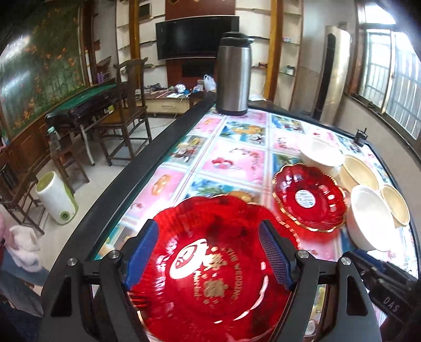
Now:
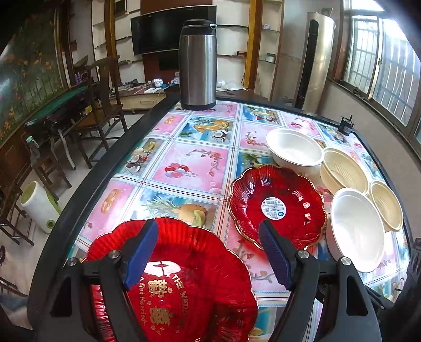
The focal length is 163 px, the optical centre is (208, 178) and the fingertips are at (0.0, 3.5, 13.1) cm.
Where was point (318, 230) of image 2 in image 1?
[340, 217]
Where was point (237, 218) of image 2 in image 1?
[281, 202]
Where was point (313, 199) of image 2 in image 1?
[335, 193]
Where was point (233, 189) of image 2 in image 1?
[275, 180]
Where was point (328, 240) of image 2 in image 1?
[349, 226]
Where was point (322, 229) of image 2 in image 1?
[343, 217]
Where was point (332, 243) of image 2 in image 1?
[353, 227]
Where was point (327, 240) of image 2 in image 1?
[348, 226]
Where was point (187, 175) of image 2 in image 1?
[232, 168]
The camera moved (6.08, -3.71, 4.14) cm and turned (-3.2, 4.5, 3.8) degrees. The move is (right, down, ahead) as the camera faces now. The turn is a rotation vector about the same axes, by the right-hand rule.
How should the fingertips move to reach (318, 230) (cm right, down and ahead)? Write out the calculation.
Match in image 1: (340, 217)
Lens distortion: too large to triangulate
Depth ≈ 19.1 cm
Right of the camera ≈ 16.2 cm
Down from the camera ≈ 7.7 cm
Offset = (right, down, depth) − fingertips = (16.2, 7.7, 19.1) − (0.0, 3.5, 13.1) = (16.2, 4.2, 6.0) cm
If I closed now, would that point be between the fingertips? no
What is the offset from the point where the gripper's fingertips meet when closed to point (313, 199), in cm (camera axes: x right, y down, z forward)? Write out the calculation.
Match in image 1: (335, 193)
Lens distortion: too large to triangulate
Depth ≈ 23.4 cm
Right of the camera ≈ 17.8 cm
Down from the camera ≈ 3.6 cm
Offset = (right, down, depth) − fingertips = (17.8, 3.6, 23.4) − (0.0, 3.5, 13.1) = (17.8, 0.1, 10.3) cm
If I closed now, would that point be between the fingertips? no
